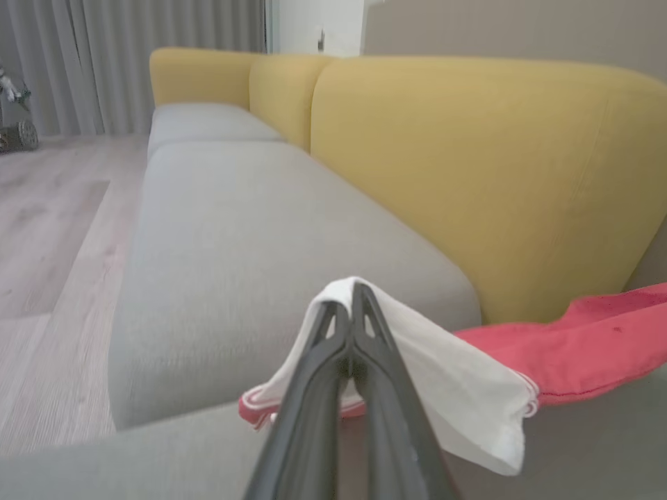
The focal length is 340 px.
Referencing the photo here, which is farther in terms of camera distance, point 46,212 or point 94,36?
point 94,36

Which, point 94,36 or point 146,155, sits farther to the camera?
point 94,36

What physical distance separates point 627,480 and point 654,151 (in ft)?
1.525

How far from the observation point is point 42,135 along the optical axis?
110.62 inches

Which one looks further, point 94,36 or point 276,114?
point 94,36

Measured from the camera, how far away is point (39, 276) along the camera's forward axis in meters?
1.085

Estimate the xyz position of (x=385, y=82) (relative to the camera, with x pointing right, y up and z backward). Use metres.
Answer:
(0.134, 0.433, -0.884)

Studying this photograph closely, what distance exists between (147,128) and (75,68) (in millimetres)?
638

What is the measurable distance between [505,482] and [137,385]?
0.386m

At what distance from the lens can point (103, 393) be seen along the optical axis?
2.356 feet

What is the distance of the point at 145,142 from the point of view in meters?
2.747

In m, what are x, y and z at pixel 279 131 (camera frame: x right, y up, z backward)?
(-0.270, 0.599, -1.754)

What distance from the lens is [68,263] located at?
116.0 cm

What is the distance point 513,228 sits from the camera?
1.792 ft

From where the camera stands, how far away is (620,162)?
1.473ft

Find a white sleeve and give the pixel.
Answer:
(458,389)

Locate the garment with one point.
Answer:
[632, 332]

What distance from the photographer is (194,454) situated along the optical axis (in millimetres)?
260

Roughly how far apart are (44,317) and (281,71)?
1.362 metres
